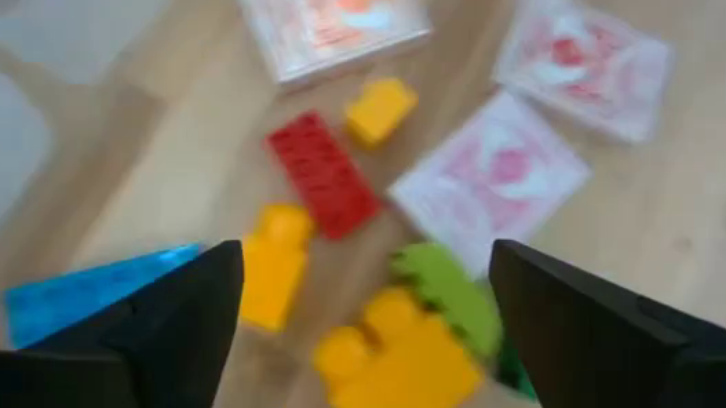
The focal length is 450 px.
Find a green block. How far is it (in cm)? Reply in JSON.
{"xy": [427, 265], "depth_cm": 21.5}
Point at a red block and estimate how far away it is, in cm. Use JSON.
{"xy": [328, 182], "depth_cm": 22.8}
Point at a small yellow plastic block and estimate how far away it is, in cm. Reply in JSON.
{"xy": [375, 115], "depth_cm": 22.3}
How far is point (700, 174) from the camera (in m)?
0.268
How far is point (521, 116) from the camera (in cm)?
24.4
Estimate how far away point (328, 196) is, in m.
0.225
